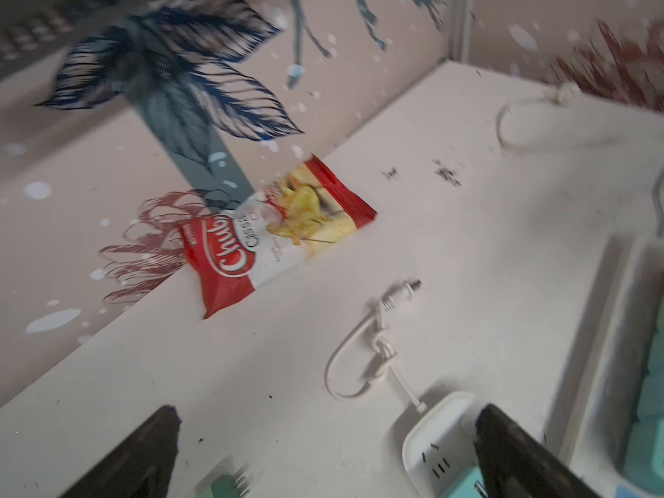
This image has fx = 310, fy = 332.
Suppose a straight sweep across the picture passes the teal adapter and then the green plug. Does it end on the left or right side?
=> left
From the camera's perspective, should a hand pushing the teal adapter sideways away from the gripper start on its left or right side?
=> left
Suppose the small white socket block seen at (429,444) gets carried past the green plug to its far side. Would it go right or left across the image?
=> left
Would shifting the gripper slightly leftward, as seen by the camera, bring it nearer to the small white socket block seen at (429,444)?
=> no
